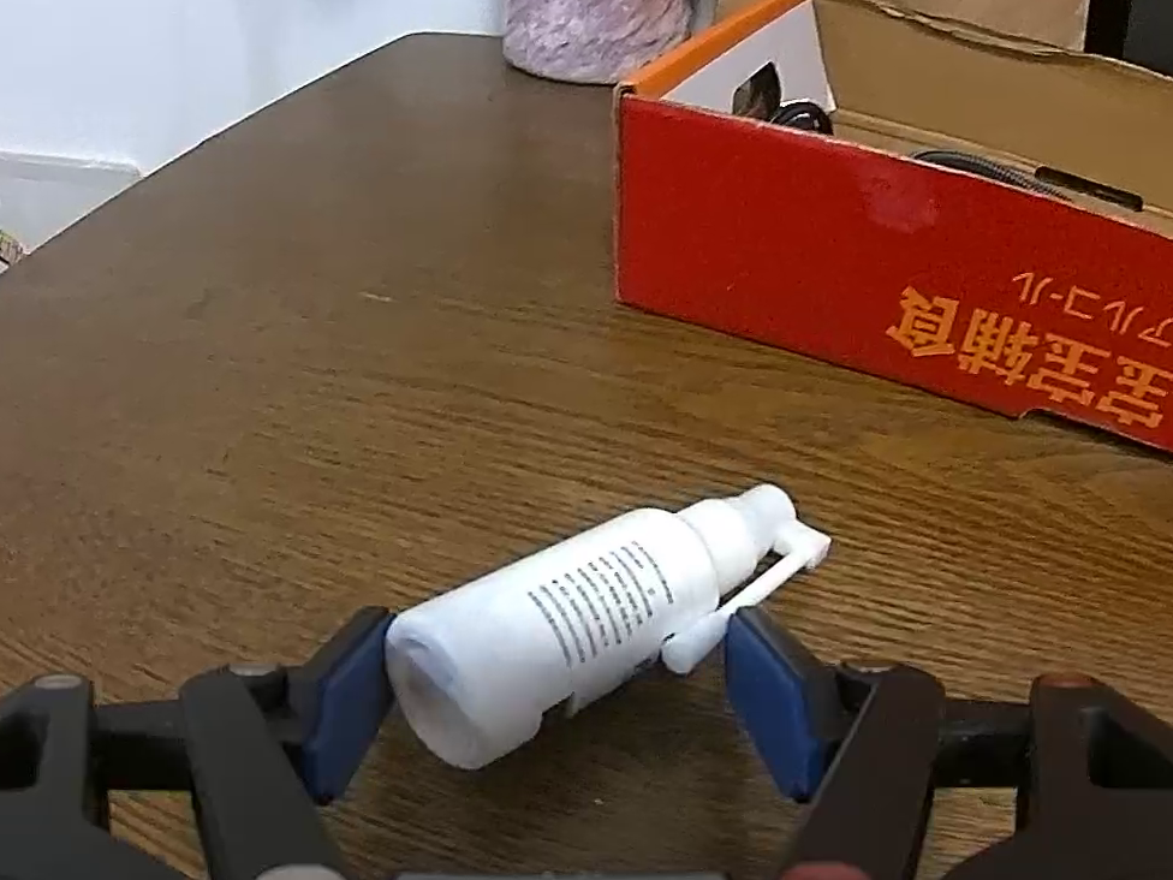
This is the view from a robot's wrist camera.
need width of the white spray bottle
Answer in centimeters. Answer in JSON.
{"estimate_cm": 2.6}
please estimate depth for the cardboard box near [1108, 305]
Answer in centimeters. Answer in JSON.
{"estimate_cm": 20.7}
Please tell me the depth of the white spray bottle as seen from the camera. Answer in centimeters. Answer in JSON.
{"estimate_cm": 14.3}
